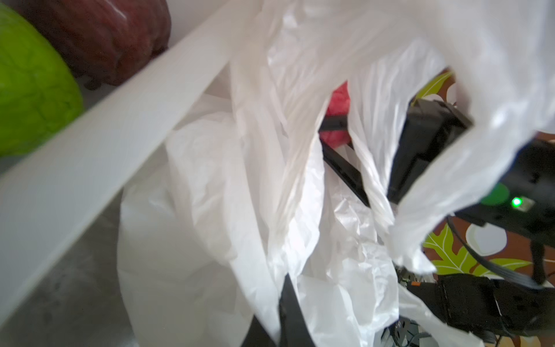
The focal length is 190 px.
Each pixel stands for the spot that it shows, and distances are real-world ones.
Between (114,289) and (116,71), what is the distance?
0.122 metres

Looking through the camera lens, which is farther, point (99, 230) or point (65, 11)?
point (99, 230)

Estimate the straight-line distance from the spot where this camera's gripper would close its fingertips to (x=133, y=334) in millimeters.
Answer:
102

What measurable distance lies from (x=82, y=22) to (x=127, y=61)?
0.85 inches

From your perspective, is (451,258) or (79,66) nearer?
(79,66)

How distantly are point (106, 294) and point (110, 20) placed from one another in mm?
141

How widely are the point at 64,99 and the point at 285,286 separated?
0.403 feet

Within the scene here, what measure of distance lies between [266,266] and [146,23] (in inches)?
5.21

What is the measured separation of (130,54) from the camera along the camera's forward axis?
107mm

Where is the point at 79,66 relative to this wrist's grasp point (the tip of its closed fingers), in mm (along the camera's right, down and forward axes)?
(-112, -107, 15)

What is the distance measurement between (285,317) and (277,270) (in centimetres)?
2.3

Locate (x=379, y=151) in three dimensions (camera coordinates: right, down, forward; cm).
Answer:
(4.4, -0.8, 8.2)

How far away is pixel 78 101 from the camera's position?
0.094 m

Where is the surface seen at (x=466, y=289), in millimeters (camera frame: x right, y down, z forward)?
(329, 190, 334)

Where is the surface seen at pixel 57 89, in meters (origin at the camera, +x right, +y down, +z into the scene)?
(-0.092, -0.033, 0.082)

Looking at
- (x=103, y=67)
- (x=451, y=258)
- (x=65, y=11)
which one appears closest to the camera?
(x=65, y=11)

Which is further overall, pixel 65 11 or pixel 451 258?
pixel 451 258

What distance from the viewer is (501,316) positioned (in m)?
0.291

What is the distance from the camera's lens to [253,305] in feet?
0.232

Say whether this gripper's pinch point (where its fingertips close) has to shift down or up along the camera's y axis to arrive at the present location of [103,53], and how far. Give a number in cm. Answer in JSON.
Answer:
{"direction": "up", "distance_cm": 10.9}

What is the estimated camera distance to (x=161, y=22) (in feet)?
0.370

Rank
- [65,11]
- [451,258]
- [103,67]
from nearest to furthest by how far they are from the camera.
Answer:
[65,11] < [103,67] < [451,258]

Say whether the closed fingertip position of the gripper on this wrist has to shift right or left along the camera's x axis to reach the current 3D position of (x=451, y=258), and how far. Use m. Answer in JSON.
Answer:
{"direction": "right", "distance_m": 0.530}

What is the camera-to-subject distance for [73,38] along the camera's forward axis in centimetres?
9.5

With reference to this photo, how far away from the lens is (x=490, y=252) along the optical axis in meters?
0.526

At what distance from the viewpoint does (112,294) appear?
11.8cm

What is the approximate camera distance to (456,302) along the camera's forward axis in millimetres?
336
